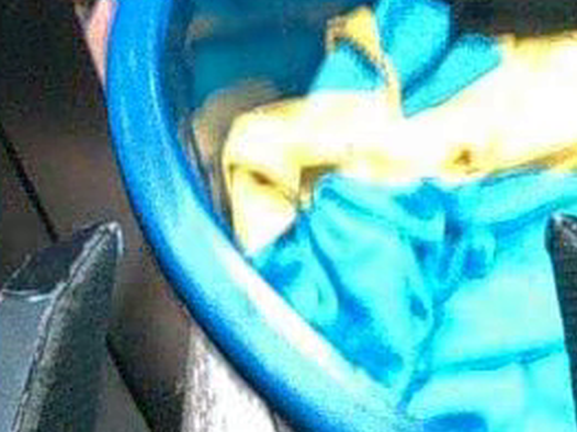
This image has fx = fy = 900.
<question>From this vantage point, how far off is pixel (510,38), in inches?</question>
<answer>14.3</answer>
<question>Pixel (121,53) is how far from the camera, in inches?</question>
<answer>9.1</answer>
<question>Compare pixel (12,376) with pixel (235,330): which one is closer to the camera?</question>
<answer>pixel (12,376)</answer>
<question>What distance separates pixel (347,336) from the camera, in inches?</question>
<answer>12.0</answer>
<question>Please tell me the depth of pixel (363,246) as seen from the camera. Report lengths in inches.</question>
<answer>12.2</answer>
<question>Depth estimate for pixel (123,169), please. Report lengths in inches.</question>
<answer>8.3</answer>
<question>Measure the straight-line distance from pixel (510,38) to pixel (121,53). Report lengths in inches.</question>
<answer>7.5</answer>
